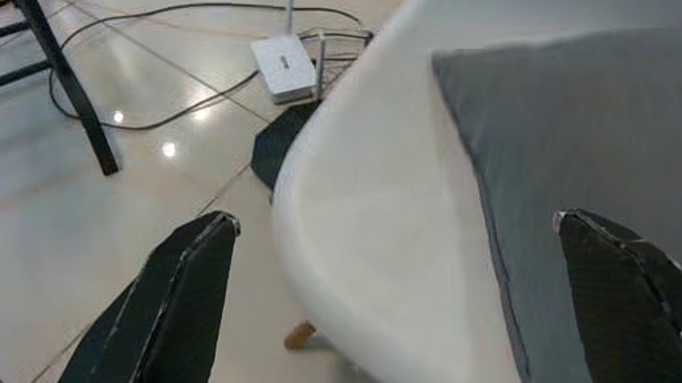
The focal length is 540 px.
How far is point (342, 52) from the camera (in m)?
1.075
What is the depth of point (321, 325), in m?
0.387
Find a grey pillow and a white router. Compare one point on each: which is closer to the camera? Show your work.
Grey pillow: pixel (644, 128), depth ≈ 40.5 cm
White router: pixel (286, 69), depth ≈ 99.0 cm
Comparison: 40.5 < 99.0
Closer to the camera: grey pillow
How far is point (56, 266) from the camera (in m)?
0.797
